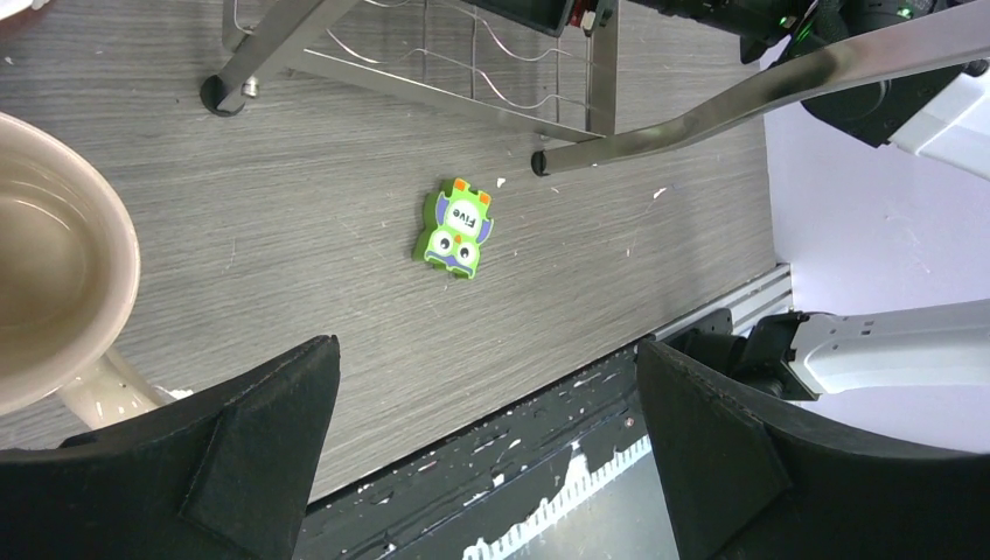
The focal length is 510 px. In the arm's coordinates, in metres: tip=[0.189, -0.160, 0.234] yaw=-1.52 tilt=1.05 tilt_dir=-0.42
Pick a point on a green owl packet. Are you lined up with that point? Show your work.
Green owl packet: pixel (455, 209)
Where the gripper would land if it went straight down: (273, 314)
Error right in the picture ~ 0.125 m
Error up in the picture ~ 0.078 m
Picture right, in the arm's axes = (cos(yaw), sin(yaw)) = (cos(-1.52), sin(-1.52)) = (0.051, -0.999)
Picture up, in the arm's axes = (-sin(yaw), cos(yaw)) = (0.999, 0.051)
Move = error right * picture right + error up * picture up = 0.125 * (0.051, -0.999) + 0.078 * (0.999, 0.051) = (0.084, -0.121) m
Goal = tip + move = (0.189, -0.160) + (0.084, -0.121) = (0.273, -0.281) m
Length of the move = sqrt(0.084**2 + (-0.121)**2) = 0.147 m
Lined up (within 0.02 m)? 0.147 >= 0.02, so no
